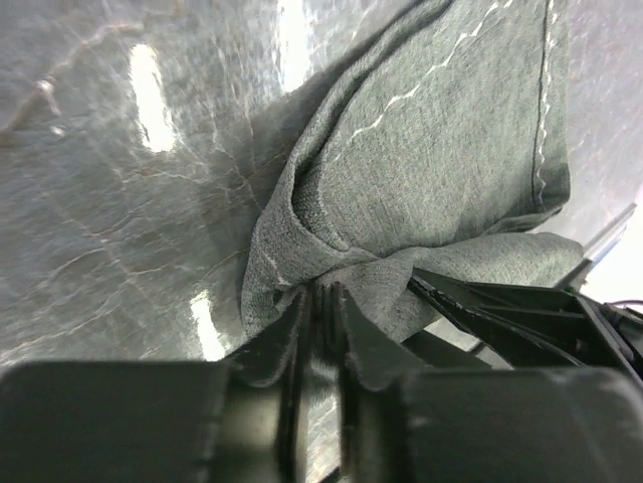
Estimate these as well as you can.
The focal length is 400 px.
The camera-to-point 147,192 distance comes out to 4.4 inches.
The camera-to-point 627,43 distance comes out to 12.2 inches.
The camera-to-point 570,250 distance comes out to 10.8 inches.
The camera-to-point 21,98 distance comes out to 3.3 inches.
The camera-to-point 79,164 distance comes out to 3.8 inches.
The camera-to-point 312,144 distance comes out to 5.4 inches.
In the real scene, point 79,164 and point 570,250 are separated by 11.5 inches, point to point.
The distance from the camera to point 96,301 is 4.5 inches.
